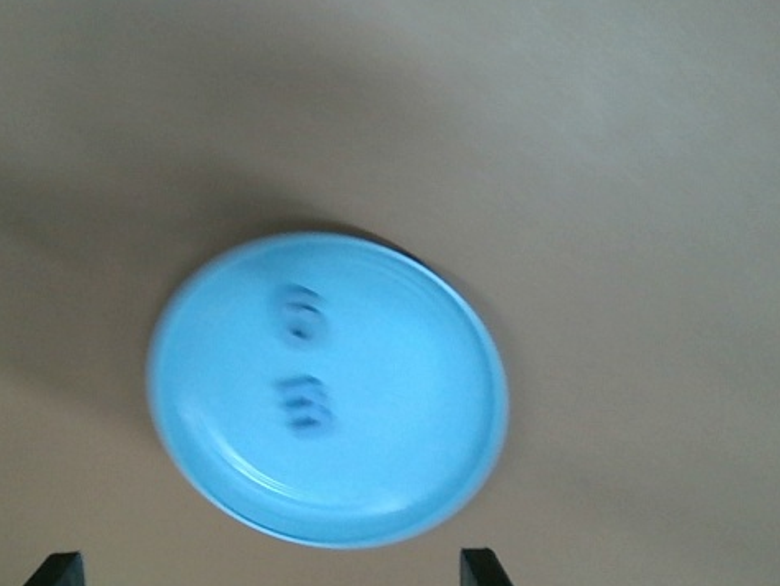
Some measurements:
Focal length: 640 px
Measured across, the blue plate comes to 198 millimeters.
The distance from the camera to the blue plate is 369 millimeters.
